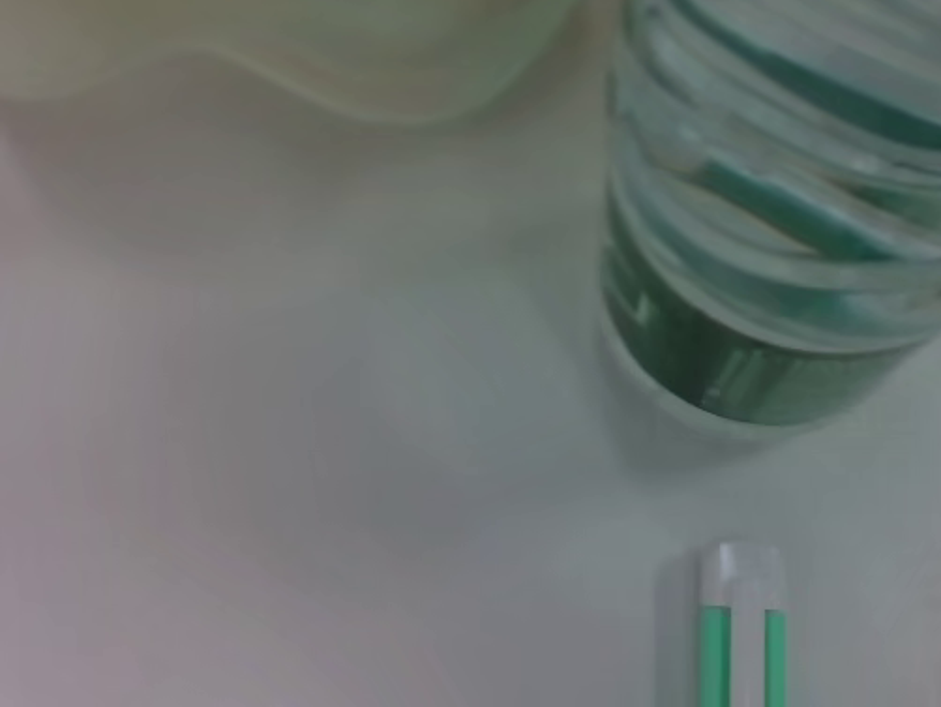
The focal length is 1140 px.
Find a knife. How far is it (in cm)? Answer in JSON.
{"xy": [741, 632], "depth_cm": 21.5}
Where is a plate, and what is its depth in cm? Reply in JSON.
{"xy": [283, 12], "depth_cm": 25.6}
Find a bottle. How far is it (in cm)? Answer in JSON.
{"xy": [865, 162], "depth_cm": 11.6}
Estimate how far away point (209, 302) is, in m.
0.238
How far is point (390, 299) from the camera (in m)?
0.239
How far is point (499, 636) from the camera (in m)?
0.218
